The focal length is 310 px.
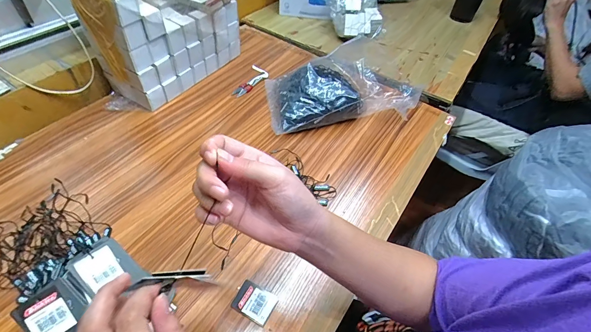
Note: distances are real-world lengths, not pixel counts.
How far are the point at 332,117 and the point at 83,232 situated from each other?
0.45m

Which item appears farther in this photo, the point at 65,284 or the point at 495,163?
the point at 495,163

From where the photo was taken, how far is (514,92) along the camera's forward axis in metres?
1.10

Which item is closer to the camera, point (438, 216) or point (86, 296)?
point (86, 296)

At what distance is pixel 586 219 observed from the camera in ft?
1.92

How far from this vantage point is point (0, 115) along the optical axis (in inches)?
20.74

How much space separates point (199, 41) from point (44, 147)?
346mm

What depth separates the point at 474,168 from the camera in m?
1.22

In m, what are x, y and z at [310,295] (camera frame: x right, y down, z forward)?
(0.020, 0.173, 0.413)

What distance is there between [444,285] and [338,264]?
0.427ft

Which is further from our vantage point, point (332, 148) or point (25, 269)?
point (332, 148)

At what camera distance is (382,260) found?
31.9 centimetres

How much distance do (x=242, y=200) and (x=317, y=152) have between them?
32.7 centimetres

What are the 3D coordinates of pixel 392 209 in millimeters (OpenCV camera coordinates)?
(161, 72, 514)

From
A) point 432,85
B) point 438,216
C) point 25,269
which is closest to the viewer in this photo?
point 25,269

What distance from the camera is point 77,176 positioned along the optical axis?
0.51 meters

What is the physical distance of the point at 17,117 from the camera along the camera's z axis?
547mm

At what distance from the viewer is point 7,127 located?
0.54 meters

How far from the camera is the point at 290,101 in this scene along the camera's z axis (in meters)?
0.60

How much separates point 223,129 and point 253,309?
34.2 cm

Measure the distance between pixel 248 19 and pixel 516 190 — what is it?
2.679ft

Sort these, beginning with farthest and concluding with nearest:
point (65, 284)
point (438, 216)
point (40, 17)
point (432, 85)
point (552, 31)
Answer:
point (438, 216) > point (552, 31) > point (432, 85) > point (40, 17) > point (65, 284)

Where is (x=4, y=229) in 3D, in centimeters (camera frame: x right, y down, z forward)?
(-41.3, 9.0, 43.8)
